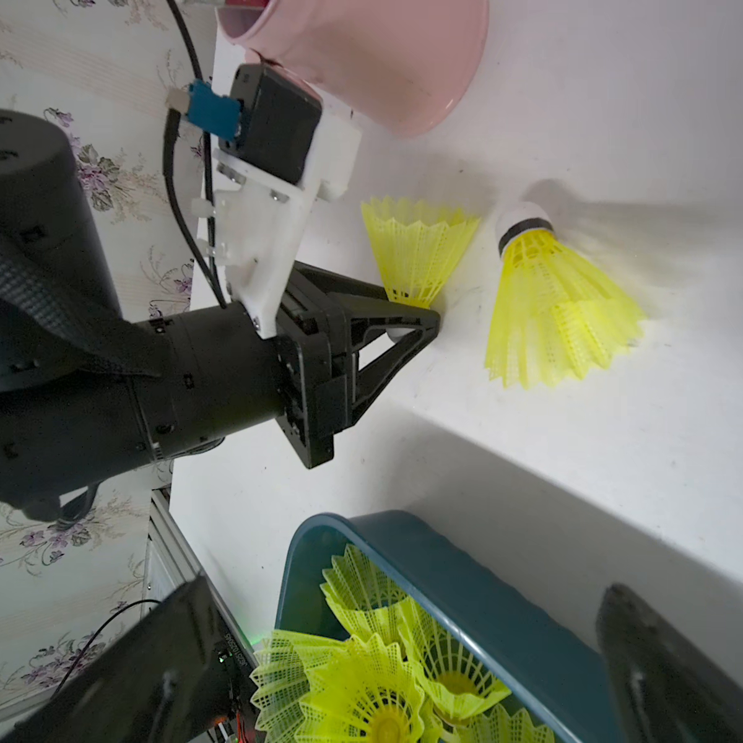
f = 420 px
Input: Where does the yellow-green shuttlecock at (564, 318) sit, left or right, with respect to the gripper?
Output: right
Input: How do I reposition the tool tip sideways and up or down so it's aimed at the pink pen cup at (391, 55) in m? Leave out the unit. Positive means right and up.
Output: (-0.002, +0.126)
Input: Please estimate how far the pink pen cup at (391, 55) lies ahead of the gripper tips along its pointing axis. Answer in m. Leave out the unit.
Output: 0.188
Input: Along the gripper's axis, how far is the yellow-green shuttlecock at (564, 318) ahead of the jaws in m? Leave out the unit.
Output: 0.116
